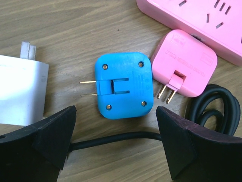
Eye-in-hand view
estimated width of the blue plug near 123,85 (cm) ... 5.6
the pink plug near 185,62 depth (cm) ... 15.2
